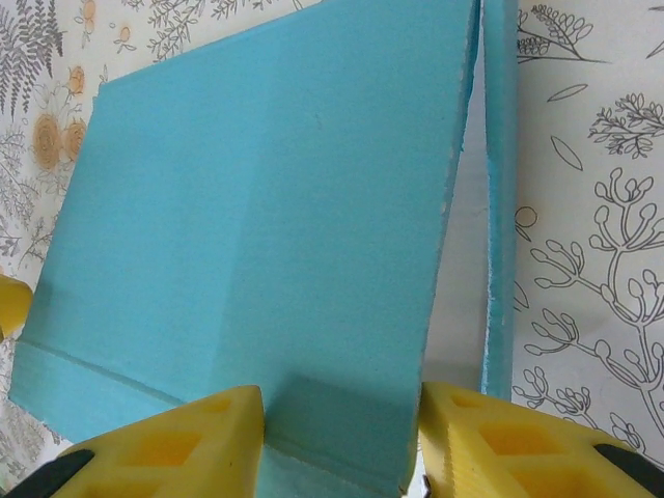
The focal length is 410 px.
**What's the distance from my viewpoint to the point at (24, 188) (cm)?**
31.4cm

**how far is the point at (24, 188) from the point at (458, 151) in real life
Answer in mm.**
352mm

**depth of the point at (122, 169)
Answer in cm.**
16.8cm

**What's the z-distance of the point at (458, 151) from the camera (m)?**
0.091m

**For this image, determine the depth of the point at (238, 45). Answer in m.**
0.143m

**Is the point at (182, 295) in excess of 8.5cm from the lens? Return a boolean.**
true

